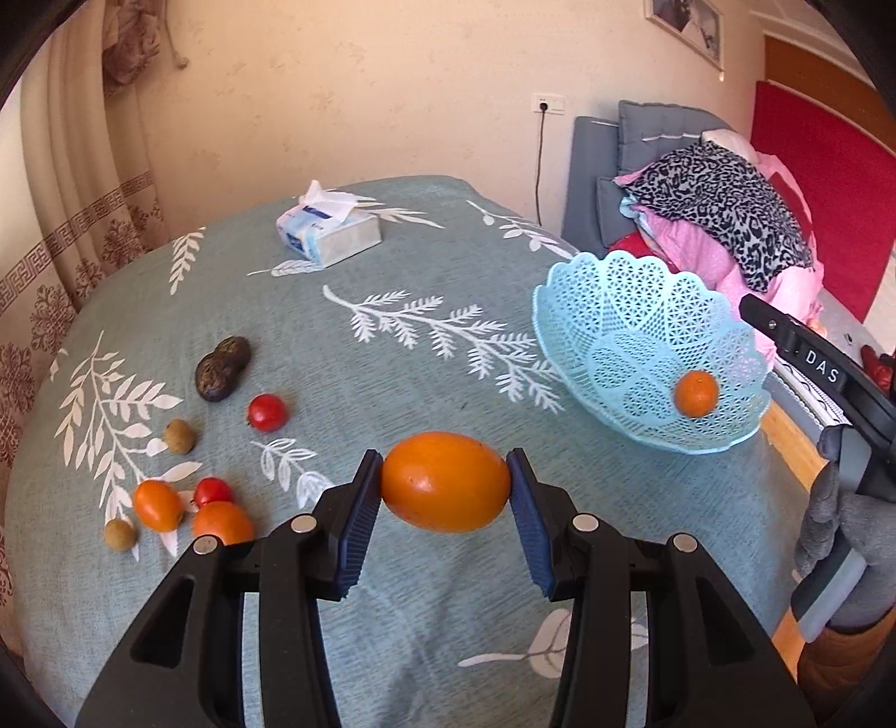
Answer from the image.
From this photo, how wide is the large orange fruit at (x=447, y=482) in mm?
41 mm
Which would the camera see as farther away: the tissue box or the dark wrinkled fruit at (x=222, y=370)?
the tissue box
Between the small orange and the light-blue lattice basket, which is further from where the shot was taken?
the light-blue lattice basket
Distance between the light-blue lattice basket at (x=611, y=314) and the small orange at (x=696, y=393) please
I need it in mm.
122 mm
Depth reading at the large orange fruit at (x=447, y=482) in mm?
98 mm
